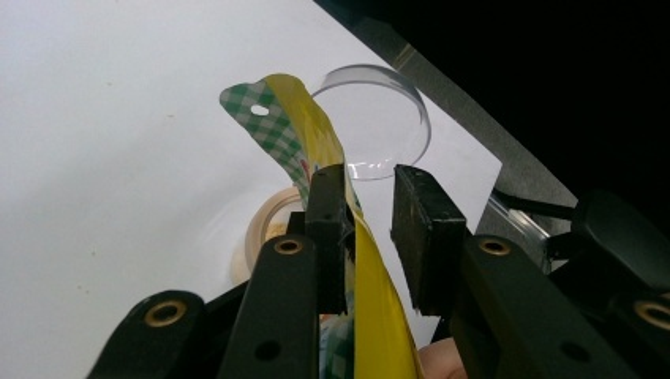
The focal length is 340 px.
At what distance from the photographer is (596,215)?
352 mm

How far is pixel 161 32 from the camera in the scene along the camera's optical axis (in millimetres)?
340

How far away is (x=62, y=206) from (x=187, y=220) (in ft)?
0.287

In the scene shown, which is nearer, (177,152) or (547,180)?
(177,152)

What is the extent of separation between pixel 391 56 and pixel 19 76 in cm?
118.6

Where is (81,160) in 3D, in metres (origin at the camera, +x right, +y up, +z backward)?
(-0.202, 0.023, -0.270)

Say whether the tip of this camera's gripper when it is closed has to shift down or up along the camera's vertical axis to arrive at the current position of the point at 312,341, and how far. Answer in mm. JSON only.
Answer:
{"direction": "down", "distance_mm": 21}

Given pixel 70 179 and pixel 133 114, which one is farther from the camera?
pixel 133 114

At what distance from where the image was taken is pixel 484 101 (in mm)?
1265

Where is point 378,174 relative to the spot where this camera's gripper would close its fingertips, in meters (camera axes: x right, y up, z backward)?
(0.019, 0.012, -0.115)

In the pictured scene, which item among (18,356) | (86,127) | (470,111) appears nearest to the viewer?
(18,356)

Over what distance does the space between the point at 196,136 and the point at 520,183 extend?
1.522 metres

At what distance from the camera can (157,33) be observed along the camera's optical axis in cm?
33.7

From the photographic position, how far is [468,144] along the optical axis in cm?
45.3

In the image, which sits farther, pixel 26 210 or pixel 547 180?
pixel 547 180

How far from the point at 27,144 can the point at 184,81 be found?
0.133m

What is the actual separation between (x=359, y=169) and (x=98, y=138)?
22.0 centimetres

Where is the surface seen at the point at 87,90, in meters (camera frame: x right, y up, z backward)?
(-0.212, 0.085, -0.292)

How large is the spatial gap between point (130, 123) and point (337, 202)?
11.04 inches

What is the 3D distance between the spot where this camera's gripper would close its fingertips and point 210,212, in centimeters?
21.8

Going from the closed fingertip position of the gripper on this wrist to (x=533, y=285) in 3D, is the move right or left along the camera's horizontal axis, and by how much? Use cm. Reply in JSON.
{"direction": "right", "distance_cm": 2.7}

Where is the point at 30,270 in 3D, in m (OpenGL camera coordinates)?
(-0.208, -0.056, -0.233)

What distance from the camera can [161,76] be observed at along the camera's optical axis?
1.060 feet

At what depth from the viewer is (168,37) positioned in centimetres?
34.1

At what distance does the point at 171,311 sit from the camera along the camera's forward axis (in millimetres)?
60

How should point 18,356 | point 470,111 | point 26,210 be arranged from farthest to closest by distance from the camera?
point 470,111, point 26,210, point 18,356

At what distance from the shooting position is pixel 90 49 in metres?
0.305
